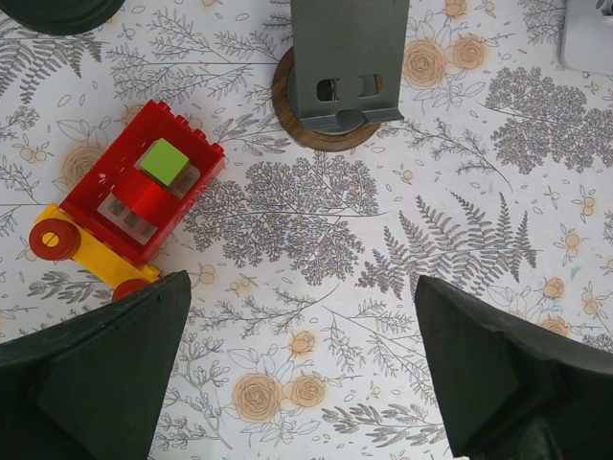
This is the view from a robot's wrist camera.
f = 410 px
Horizontally, does moving the gripper right lead toward the green block @ (164,160)? Answer yes or no.
no

which direction should the gripper slide sideways so it gets farther from the red toy wagon?
right

Does the gripper undershoot the red toy wagon with its fingertips when it advances 20 cm in its pointing direction? Answer yes or no.
no

